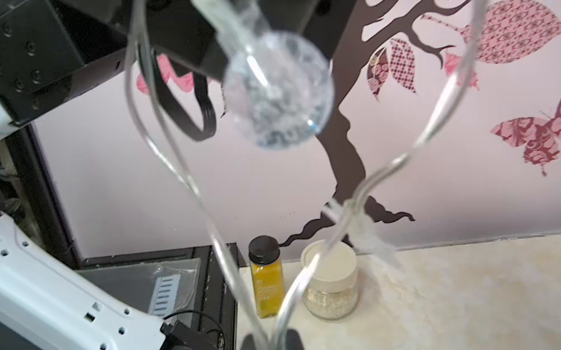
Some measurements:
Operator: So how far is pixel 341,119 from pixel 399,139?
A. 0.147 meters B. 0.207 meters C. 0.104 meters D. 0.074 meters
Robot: C
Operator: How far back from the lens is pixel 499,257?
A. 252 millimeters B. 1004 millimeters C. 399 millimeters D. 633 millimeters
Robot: D
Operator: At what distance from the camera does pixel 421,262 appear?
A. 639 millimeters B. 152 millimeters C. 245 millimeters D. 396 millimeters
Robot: A
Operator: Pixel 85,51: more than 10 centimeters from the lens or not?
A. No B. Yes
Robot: B
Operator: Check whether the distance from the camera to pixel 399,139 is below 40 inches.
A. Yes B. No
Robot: A
